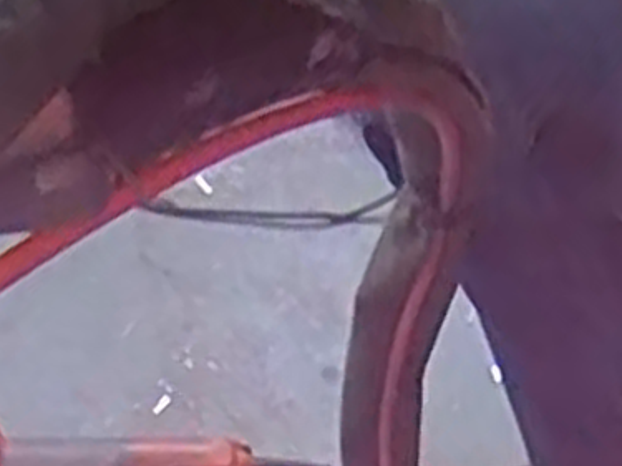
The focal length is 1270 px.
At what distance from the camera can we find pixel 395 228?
0.613 metres

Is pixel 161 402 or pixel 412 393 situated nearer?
pixel 412 393

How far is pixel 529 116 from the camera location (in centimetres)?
58.6

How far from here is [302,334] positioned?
1.081 m

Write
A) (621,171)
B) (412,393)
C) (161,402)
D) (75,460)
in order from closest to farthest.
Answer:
(621,171)
(412,393)
(75,460)
(161,402)

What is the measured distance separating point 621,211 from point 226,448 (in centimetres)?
43.7

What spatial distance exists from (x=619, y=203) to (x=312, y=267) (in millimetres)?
565

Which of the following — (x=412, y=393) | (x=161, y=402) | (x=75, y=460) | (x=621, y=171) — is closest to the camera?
(x=621, y=171)

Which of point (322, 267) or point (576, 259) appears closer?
point (576, 259)

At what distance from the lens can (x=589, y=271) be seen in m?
0.577

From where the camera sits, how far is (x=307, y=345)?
1.072 metres

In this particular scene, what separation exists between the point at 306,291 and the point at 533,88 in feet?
1.757

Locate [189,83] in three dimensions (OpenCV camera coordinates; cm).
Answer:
(-3.0, -3.7, 31.4)

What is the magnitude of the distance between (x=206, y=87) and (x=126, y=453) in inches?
24.73

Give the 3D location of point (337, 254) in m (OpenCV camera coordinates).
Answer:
(0.024, 0.019, 1.126)

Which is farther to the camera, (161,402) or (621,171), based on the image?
(161,402)

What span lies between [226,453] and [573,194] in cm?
42.1

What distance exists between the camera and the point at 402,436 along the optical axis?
73.5 centimetres

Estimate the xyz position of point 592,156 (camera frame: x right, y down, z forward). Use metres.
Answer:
(0.126, -0.034, 0.569)

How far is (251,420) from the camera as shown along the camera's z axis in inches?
39.99

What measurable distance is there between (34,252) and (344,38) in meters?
0.110

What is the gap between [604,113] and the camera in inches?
22.47

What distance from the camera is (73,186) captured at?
0.298 m
